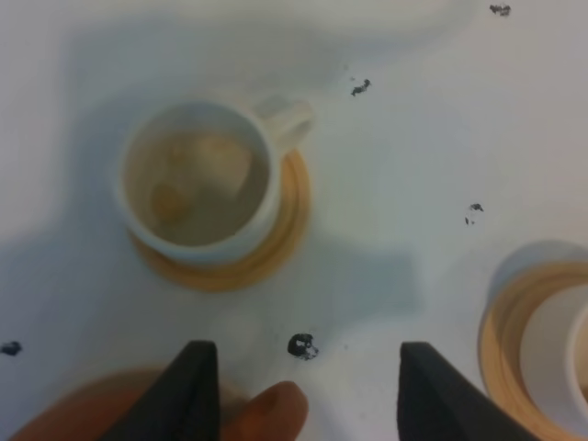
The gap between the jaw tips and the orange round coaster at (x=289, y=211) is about 101 millimetres.
